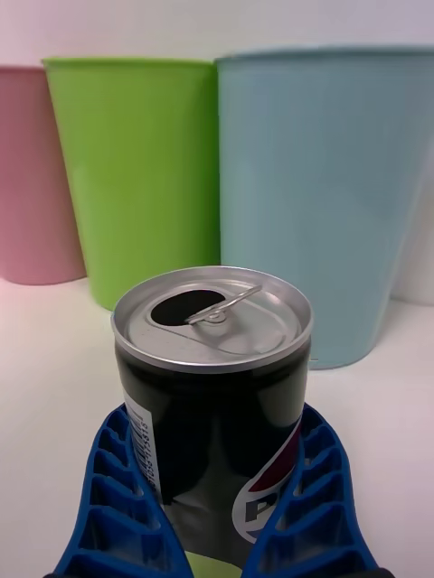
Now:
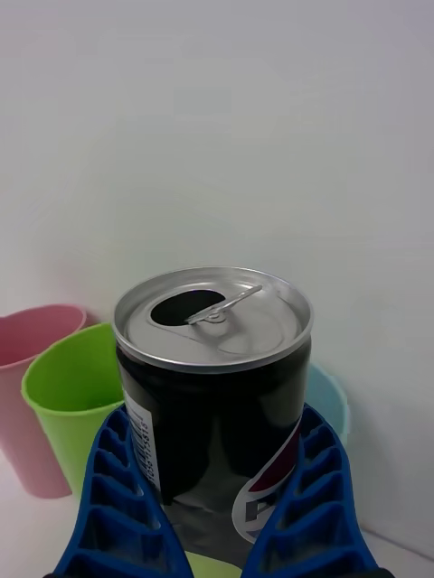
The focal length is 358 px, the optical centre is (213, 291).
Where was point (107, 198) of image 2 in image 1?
out of view
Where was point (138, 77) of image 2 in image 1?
out of view
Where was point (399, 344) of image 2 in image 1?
out of view
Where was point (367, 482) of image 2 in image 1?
[407, 238]
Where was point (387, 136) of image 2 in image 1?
out of view
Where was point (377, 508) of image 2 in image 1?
[411, 269]
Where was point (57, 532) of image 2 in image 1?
[56, 310]
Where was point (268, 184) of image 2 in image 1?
out of view
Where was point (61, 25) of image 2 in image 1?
out of view
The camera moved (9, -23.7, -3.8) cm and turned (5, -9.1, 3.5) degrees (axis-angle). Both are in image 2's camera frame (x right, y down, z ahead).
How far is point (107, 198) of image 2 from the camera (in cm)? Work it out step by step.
Same point in image 1: out of view, so can't triangulate
Estimated depth ≈ 39.7 cm
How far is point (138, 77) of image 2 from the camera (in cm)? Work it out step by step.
Same point in image 1: out of view, so can't triangulate
Estimated depth ≈ 31.7 cm
